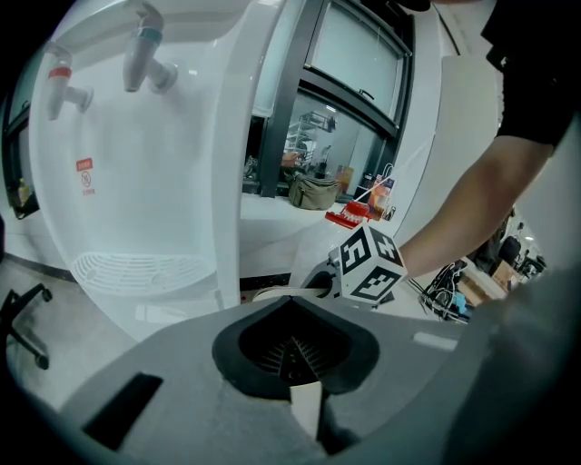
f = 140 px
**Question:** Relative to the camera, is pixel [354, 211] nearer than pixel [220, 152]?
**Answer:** no

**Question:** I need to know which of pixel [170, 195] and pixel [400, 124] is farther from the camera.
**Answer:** pixel [400, 124]

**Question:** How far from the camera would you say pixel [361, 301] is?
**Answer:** around 161mm

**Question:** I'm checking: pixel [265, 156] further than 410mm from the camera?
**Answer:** yes

